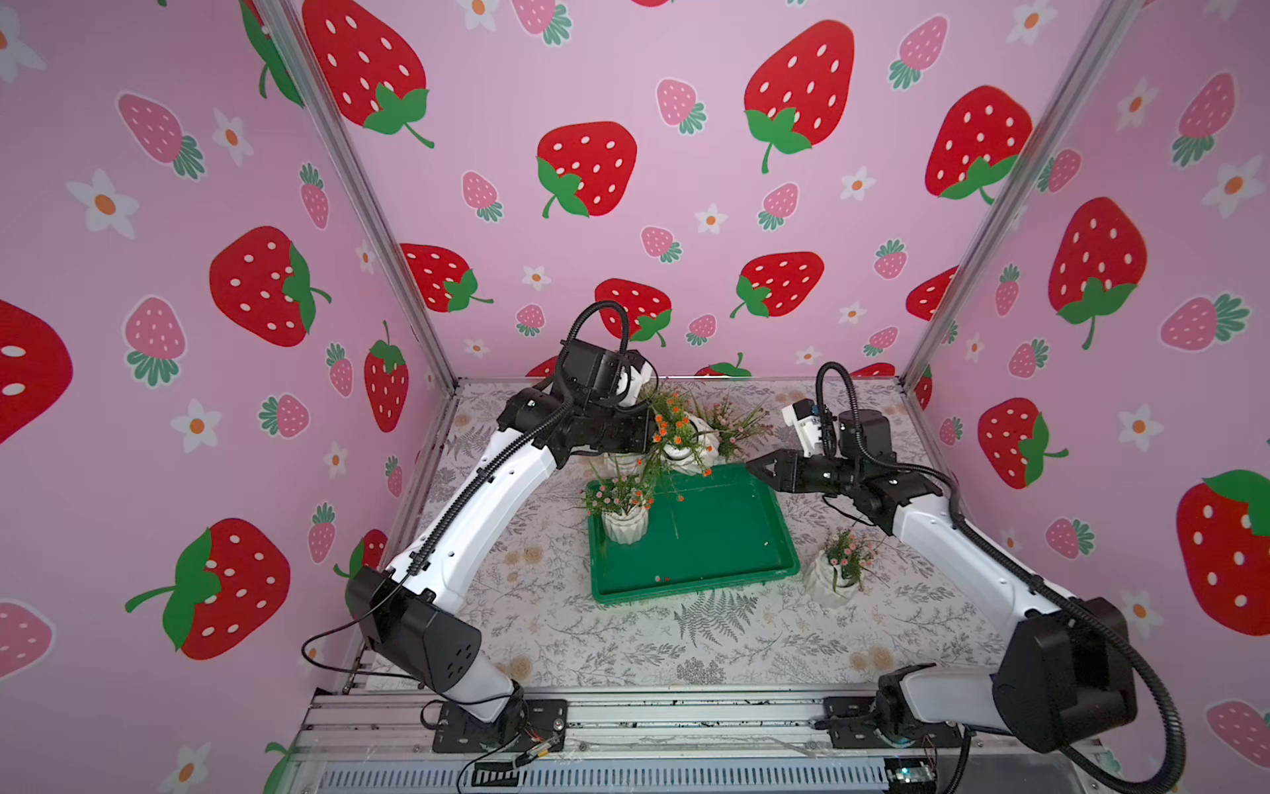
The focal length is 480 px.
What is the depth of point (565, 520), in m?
0.992
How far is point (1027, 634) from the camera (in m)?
0.418
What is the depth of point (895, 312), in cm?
111.9
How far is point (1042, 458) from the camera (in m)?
0.840
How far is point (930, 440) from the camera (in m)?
1.177
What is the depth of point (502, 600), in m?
0.887
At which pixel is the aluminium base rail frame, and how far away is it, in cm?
(786, 727), 76.4 cm
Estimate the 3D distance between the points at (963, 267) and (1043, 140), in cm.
24.9
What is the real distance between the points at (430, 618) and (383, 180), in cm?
83.3
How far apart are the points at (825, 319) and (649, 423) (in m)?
0.686
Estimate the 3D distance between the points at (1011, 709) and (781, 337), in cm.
87.7
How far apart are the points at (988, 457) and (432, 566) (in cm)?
103.9
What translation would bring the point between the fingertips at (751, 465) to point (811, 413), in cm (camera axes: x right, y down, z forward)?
8.1, -8.6, -6.5
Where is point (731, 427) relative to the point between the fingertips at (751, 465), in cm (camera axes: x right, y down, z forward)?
-1.1, -6.5, 14.1
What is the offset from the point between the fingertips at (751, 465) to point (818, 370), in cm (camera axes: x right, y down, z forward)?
7.2, -14.6, -12.0
